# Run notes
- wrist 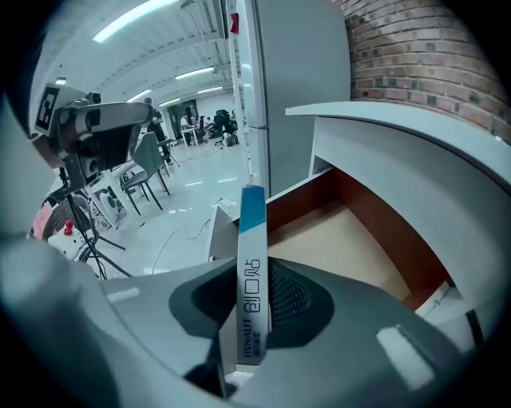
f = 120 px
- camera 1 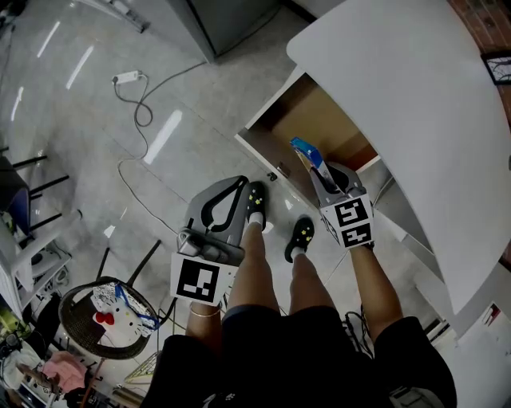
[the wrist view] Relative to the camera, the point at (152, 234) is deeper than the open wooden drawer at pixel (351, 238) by 69.4 cm.
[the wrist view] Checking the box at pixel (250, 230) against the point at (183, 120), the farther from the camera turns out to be the point at (183, 120).
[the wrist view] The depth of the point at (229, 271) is 7.9 cm.
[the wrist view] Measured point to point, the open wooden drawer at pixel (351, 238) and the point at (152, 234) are 139.1 cm apart.
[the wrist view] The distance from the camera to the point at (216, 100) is 361.1 cm.
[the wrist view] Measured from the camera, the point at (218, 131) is 362.6 cm away.
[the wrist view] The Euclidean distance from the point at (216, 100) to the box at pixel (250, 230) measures 532.5 cm.
